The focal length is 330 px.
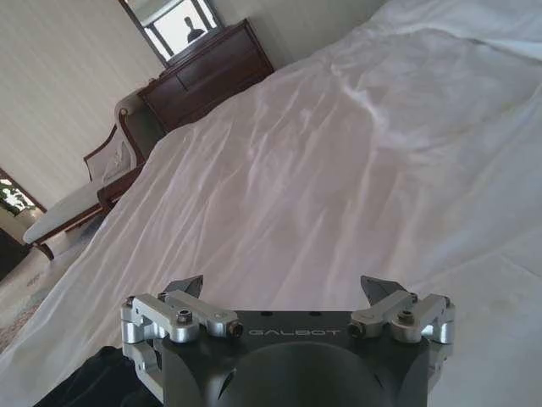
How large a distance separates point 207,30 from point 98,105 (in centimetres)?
137.4

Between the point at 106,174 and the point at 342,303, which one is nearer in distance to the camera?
the point at 342,303

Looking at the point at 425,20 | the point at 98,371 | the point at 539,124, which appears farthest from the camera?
the point at 425,20

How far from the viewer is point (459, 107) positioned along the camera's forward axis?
48.0 cm

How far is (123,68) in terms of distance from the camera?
10.578ft

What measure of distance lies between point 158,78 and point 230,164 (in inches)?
95.51

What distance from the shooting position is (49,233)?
3.330 m

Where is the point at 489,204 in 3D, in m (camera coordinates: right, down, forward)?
(0.219, -0.002, 0.323)

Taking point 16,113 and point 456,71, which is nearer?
point 456,71

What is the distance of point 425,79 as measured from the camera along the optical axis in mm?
598

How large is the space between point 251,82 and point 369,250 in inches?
107.88

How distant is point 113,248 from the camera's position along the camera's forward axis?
78.5 centimetres

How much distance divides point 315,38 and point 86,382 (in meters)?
3.336

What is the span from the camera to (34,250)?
4295 mm

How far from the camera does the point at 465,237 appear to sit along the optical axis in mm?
312

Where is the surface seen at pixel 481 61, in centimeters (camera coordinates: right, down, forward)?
(35.2, -23.8, 53.7)

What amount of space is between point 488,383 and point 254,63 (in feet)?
9.534

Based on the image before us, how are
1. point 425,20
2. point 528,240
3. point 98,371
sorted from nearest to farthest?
point 528,240 < point 98,371 < point 425,20

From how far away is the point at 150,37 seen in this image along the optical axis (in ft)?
10.043

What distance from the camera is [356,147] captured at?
56.2 centimetres

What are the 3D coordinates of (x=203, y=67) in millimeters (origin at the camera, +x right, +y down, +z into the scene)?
(-538, -1181, 2802)

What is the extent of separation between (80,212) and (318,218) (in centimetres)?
335.3

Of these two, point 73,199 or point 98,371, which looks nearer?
point 98,371
